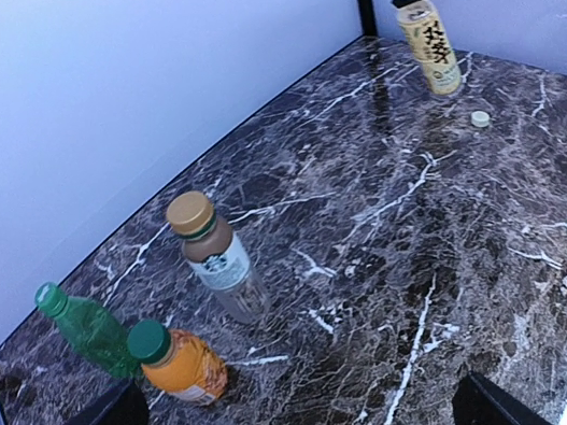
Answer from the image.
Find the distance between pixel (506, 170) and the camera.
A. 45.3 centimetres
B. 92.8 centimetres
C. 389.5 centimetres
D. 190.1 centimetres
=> A.
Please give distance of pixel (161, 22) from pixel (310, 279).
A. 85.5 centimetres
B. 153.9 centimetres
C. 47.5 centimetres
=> C.
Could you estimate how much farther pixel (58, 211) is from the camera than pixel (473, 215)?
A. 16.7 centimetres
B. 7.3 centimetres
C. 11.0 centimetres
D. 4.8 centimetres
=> C.
